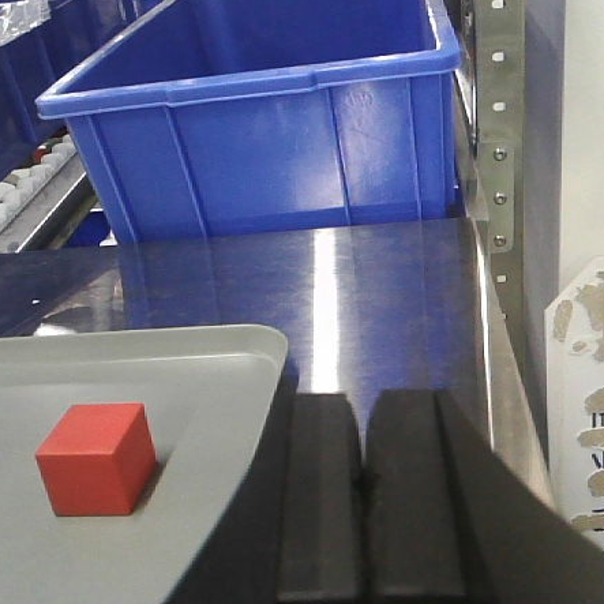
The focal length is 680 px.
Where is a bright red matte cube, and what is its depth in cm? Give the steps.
Location: (94, 458)
Edges: (93, 404), (98, 515)
Apparent size = √((98 - 93)² + (515 - 404)²) = 111 px
Real size ≈ 5.2 cm
Depth = focal length · real size / apparent size = 680 · 5.2 / 111 = 31.9 cm
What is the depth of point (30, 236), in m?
0.698
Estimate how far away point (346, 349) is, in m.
0.421
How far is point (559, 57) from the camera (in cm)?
75.3
